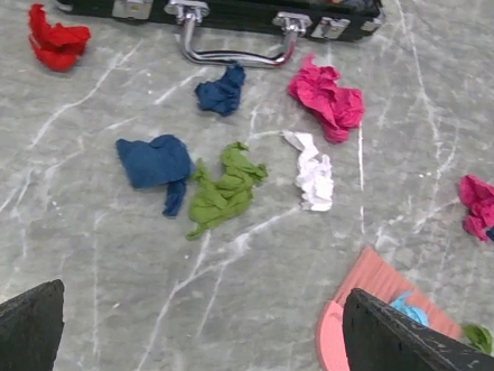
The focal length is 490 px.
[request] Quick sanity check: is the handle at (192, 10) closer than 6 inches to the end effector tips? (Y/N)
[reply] N
